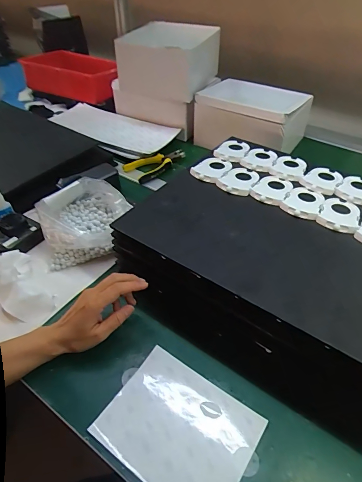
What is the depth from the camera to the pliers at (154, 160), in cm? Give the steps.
Edges: (125, 172), (183, 151)
Real span across the line of sight ≈ 15.1 cm
Apparent span = √((183 - 125)² + (172 - 151)²) = 62 px
Focal length ≈ 340 px
Depth = focal length × real span / apparent span = 340 × 15.1 / 62 = 82.8 cm
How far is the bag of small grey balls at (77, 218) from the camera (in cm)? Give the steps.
Edges: (43, 236), (131, 205)
Real span across the line of sight ≈ 17.0 cm
Apparent span = √((131 - 43)² + (236 - 205)²) = 93 px
Depth = focal length × real span / apparent span = 340 × 17.0 / 93 = 62.2 cm
